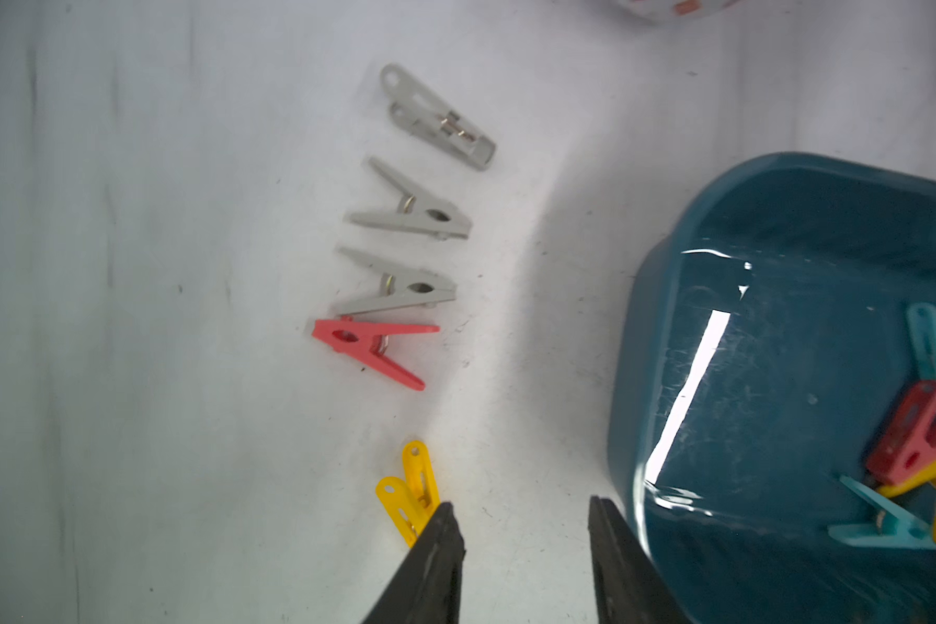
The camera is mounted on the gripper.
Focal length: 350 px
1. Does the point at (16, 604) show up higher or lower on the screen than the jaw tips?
The point at (16, 604) is lower in the image.
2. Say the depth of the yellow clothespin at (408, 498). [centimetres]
Roughly 17 centimetres from the viewpoint.
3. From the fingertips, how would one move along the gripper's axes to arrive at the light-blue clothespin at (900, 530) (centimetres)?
Go 20 centimetres right, 9 centimetres down and 5 centimetres forward.
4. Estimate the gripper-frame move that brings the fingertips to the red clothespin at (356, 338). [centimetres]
Go 7 centimetres left, 0 centimetres up and 8 centimetres forward.
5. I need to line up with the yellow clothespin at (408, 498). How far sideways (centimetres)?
It's 5 centimetres left.
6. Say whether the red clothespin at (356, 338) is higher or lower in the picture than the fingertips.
The red clothespin at (356, 338) is higher in the picture.
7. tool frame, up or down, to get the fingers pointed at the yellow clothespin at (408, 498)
In the gripper frame, pointing straight at the yellow clothespin at (408, 498) requires the gripper to move down.
